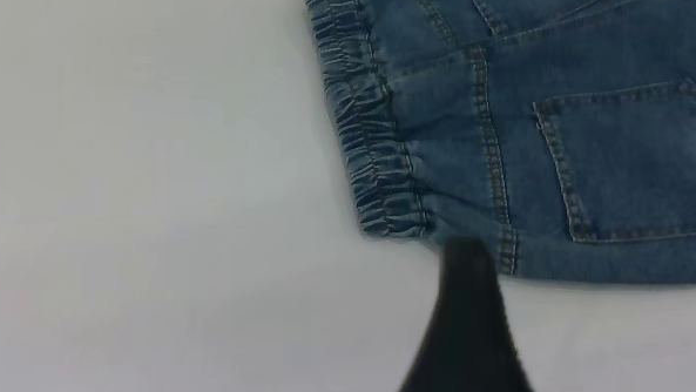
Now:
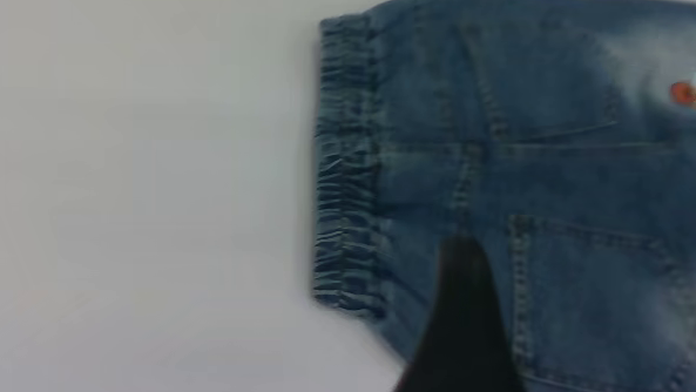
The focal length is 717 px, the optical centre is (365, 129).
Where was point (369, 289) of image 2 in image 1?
[412, 207]
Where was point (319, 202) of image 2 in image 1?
[345, 145]
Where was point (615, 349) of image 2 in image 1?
[672, 192]
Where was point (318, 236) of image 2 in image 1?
[352, 175]
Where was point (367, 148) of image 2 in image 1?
[375, 82]
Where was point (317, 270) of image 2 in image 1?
[359, 205]
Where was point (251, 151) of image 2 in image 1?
[271, 123]
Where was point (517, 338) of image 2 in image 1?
[570, 211]
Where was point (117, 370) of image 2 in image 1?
[202, 347]
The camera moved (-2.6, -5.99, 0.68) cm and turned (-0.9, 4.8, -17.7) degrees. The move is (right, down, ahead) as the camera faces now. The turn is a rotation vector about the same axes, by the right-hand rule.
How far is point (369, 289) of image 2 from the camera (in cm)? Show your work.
Match in image 1: (412, 207)
Lens distortion: small
Without the rotation = (412, 207) rotated by (0.9, -4.8, 17.7) degrees = (329, 197)
Shift in y = 197 - 289 = -92 px
Pixels from centre = 197 - 129 = 68 px
Depth = (focal length × move down - pixels from centre × move ahead) / shift = (717 × (-5.99) - 68 × 0.68) / (-92) = (-4294.83 - 46.24) / (-92) = -4341.07 / (-92) = 47.2 cm
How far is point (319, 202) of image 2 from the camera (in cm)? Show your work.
Match in image 1: (345, 145)
Lens distortion: small
Without the rotation = (345, 145) rotated by (0.9, -4.8, 17.7) degrees = (283, 118)
Shift in y = 118 - 202 = -84 px
Pixels from centre = 118 - 129 = -11 px
Depth = (focal length × move down - pixels from centre × move ahead) / shift = (717 × (-5.99) - (-11) × 0.68) / (-84) = (-4294.83 - (-7.48)) / (-84) = -4287.35 / (-84) = 51.0 cm
